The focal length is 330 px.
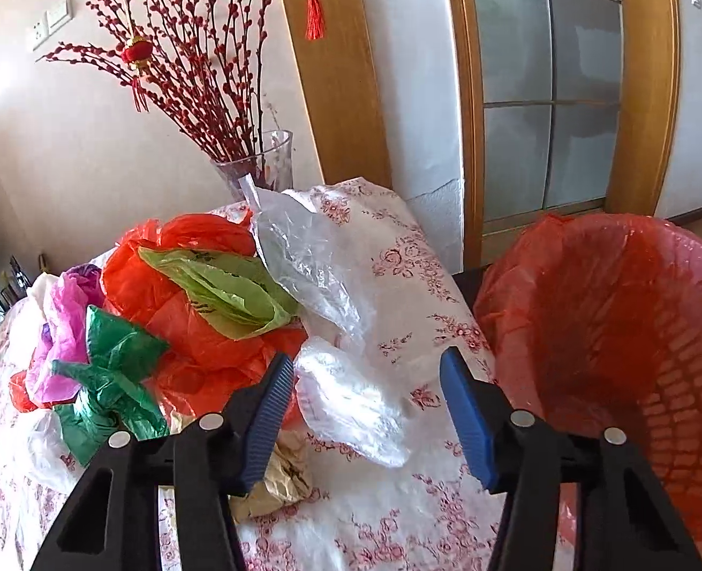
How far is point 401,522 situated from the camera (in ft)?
0.398

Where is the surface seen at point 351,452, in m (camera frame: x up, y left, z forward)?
(-0.085, 0.001, 0.153)

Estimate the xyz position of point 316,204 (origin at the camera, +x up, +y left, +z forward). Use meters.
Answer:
(0.078, 0.034, 0.313)

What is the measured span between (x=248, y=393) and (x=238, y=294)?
0.193 feet

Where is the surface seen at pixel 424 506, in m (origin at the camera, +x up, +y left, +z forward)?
(-0.102, -0.032, 0.125)

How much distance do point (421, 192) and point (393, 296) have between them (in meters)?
0.674

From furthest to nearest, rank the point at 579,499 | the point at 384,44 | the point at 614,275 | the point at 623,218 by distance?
the point at 384,44 > the point at 614,275 > the point at 623,218 > the point at 579,499

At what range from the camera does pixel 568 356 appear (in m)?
0.297

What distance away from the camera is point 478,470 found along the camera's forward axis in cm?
7.2

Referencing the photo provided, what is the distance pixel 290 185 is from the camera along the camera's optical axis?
511 millimetres

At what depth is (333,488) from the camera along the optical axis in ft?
0.458

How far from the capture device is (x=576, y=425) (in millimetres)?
309

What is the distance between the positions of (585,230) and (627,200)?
4.753ft

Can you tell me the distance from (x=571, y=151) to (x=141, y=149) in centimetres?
153.7

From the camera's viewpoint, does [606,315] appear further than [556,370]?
No

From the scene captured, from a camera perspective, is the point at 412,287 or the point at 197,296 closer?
the point at 197,296

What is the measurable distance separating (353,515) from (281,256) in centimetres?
12.2

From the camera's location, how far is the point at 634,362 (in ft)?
0.869

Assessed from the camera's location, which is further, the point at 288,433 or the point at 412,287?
the point at 412,287

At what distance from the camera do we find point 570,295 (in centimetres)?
23.3

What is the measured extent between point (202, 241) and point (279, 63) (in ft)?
1.874

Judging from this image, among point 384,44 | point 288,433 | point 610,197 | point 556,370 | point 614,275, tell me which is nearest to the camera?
point 288,433

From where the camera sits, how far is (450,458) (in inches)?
5.53
